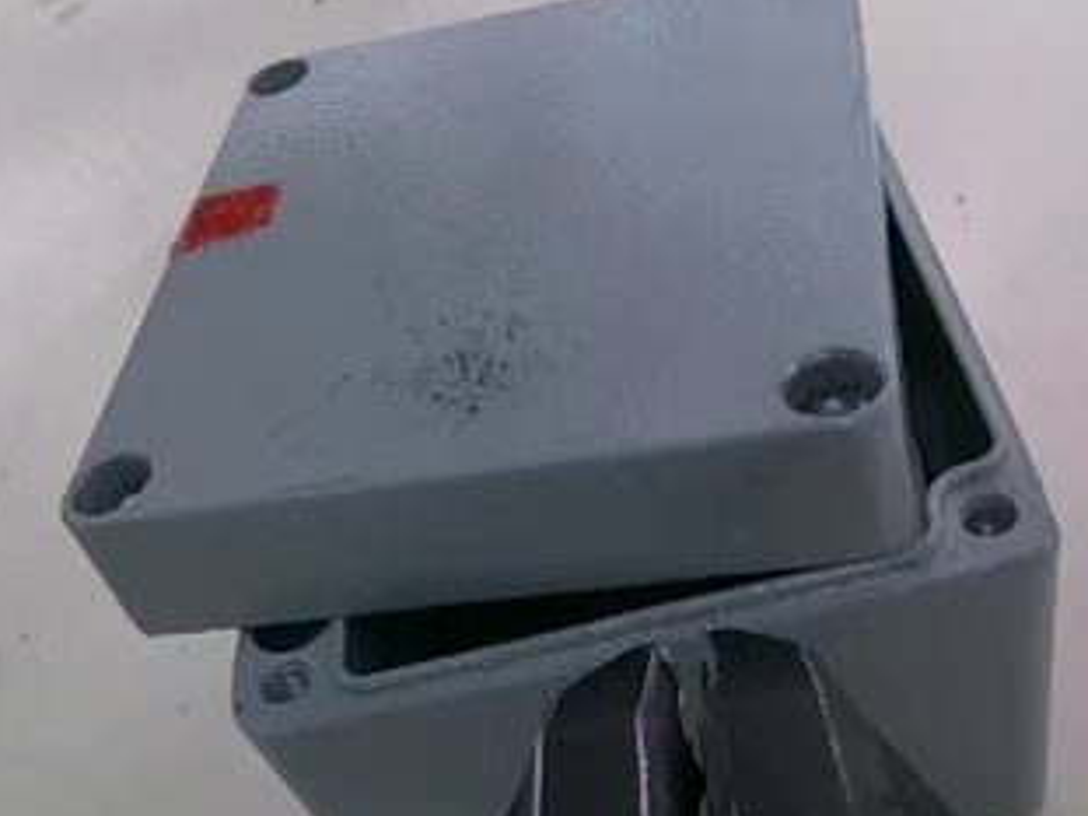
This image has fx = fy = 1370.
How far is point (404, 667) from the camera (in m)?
0.110
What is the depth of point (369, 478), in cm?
10.4
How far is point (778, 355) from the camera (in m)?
0.104
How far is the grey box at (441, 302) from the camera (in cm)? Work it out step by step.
Real size ≈ 6.5 cm
Opposite edges: (138, 338), (882, 252)
Size in pixels = √((882 − 138)² + (338 − 252)²) = 749 px
Distance from the camera = focal length × real size / size in pixels = 1370 × 6.5 / 749 = 11.9 cm
